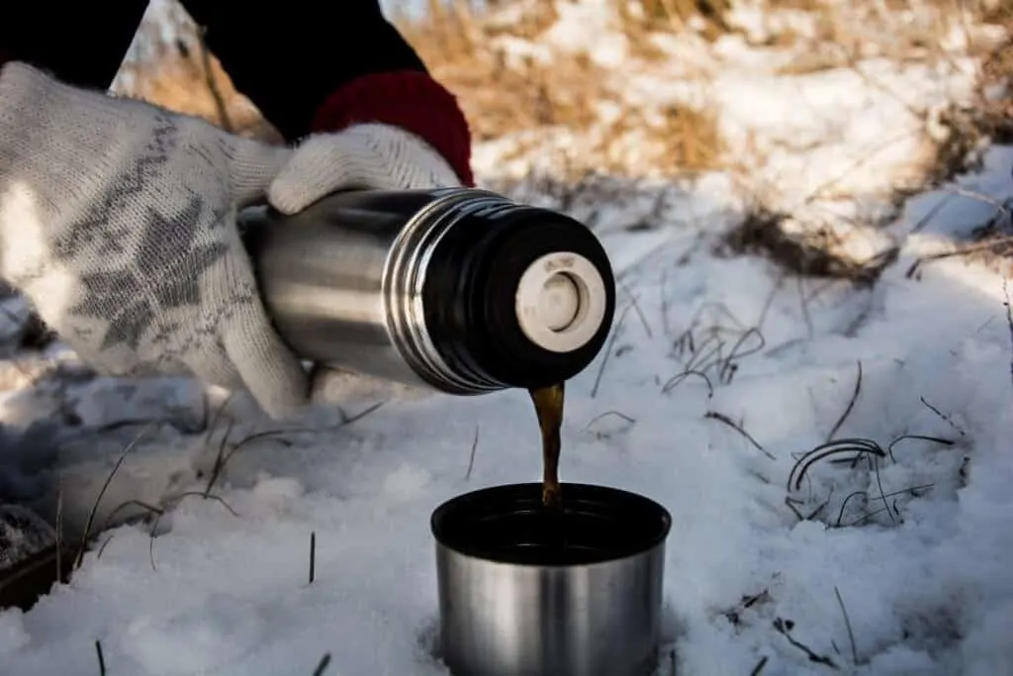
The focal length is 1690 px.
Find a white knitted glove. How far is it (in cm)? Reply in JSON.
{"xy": [359, 165], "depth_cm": 66.4}
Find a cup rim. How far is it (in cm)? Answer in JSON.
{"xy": [526, 496], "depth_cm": 55.3}
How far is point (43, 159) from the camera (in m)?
0.609
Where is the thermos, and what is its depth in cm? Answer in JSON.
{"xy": [434, 288], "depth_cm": 53.5}
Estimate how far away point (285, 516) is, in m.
0.642
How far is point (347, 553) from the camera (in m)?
0.604
